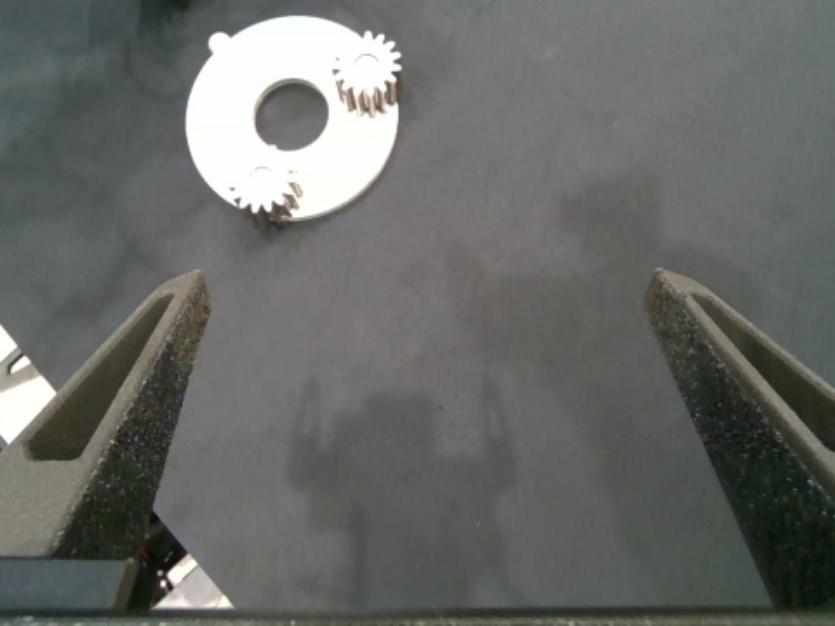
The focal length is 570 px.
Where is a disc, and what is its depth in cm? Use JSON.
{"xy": [228, 148], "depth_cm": 36.2}
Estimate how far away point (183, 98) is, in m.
0.38
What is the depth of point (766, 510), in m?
0.09
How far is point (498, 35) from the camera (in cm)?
36.7
